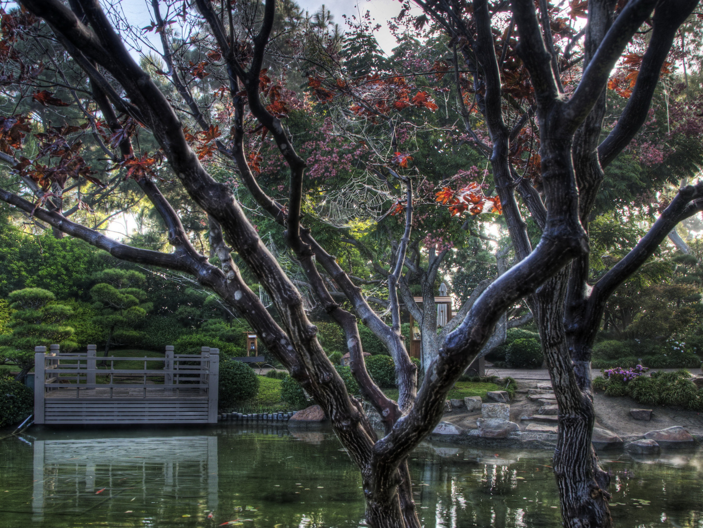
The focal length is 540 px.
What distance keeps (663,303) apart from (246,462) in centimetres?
1267

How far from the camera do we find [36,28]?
9.66 feet

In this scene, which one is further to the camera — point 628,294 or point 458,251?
point 458,251

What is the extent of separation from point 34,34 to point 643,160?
11.0m

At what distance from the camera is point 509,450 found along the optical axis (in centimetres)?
839

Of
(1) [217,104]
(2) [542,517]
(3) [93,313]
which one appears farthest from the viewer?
(3) [93,313]

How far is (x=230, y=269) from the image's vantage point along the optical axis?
2.33 m

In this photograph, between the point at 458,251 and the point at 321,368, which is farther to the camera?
the point at 458,251

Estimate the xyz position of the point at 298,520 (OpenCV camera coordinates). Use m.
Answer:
(-0.48, 2.28, 4.77)

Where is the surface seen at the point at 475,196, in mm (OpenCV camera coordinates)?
(777, -426, 3440)

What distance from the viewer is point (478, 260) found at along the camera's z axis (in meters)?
19.9

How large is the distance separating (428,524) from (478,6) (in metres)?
4.19

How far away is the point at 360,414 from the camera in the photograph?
7.99 feet

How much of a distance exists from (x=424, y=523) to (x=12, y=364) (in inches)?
378

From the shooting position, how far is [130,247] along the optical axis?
8.07 ft

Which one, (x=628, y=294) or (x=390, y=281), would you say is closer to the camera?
(x=390, y=281)

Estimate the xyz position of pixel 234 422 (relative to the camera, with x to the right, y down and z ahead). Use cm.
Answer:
(-229, 309, 1041)

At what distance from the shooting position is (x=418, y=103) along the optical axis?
11.2 feet

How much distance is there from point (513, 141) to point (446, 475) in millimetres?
4299

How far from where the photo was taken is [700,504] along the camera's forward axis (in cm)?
549

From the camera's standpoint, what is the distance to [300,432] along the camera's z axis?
9554 mm

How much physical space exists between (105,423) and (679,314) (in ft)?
45.2

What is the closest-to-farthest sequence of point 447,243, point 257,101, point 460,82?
1. point 257,101
2. point 460,82
3. point 447,243
